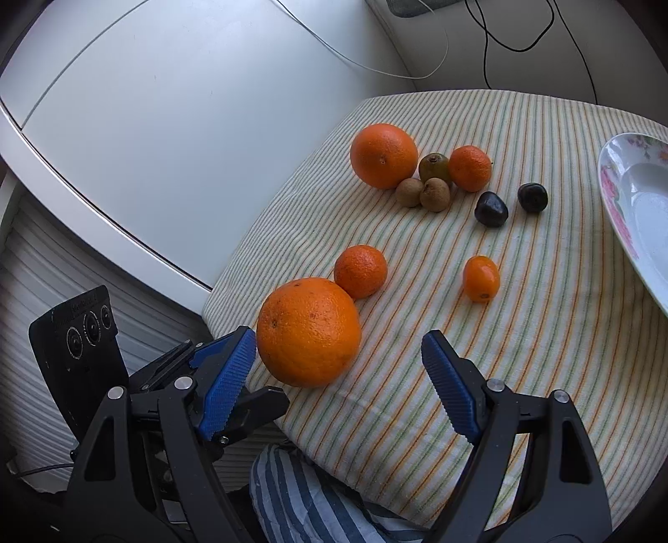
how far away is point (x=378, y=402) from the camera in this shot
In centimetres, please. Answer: Point (x=378, y=402) is at a depth of 14.2 centimetres.
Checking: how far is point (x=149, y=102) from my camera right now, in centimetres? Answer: Looking through the camera, point (x=149, y=102) is about 20.4 centimetres away.
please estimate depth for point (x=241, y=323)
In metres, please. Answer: Along the camera's viewing axis, point (x=241, y=323) is 0.263 metres out.
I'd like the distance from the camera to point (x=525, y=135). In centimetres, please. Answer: In this image, the depth of point (x=525, y=135) is roughly 17.6 centimetres.
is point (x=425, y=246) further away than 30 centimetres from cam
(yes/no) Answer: no
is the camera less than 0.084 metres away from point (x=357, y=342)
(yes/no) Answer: no
